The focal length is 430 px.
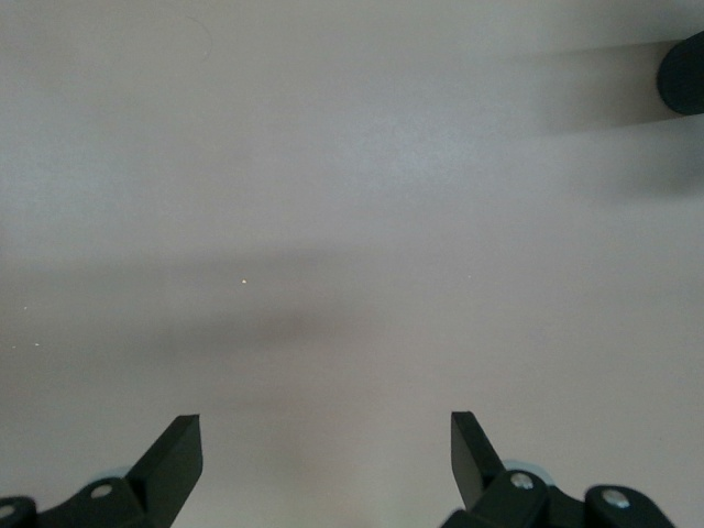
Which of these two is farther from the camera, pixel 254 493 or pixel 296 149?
pixel 254 493

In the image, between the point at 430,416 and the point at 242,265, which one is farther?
the point at 430,416

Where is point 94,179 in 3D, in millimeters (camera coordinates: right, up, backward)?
(-348, 115, -563)

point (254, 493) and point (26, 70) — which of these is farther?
point (254, 493)

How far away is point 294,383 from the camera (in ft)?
2.008

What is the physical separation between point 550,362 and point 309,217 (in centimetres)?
39.7

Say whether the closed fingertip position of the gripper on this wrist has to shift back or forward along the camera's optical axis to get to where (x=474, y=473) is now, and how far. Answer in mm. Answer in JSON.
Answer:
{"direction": "back", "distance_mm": 42}

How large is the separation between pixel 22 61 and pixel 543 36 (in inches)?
26.00

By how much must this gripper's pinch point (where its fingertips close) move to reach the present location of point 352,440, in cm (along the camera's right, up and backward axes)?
(0.7, -19.9, -46.3)

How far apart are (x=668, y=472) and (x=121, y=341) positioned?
828 mm

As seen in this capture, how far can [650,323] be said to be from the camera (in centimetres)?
59.4

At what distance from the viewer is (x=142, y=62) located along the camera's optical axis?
53.7 cm

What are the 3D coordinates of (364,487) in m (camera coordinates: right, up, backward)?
(0.015, -0.336, -0.641)

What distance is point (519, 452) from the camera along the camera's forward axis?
2.065 ft

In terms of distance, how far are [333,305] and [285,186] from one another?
17.4cm

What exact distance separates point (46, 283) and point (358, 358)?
17.60 inches

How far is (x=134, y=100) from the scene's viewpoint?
0.545 meters

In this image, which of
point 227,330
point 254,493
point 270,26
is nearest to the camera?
point 270,26

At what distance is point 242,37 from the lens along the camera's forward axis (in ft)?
1.745

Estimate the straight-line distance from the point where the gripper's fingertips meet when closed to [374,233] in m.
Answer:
0.424

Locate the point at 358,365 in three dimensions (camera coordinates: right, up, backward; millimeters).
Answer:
(5, -142, -607)

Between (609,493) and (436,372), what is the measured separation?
521 millimetres

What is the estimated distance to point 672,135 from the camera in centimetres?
54.9

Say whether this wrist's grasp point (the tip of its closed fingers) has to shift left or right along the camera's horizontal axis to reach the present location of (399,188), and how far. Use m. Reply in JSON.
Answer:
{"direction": "right", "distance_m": 0.070}

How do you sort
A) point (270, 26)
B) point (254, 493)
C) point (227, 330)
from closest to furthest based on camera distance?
point (270, 26)
point (227, 330)
point (254, 493)

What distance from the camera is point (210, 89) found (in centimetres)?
54.3

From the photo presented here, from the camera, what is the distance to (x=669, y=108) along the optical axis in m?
0.543
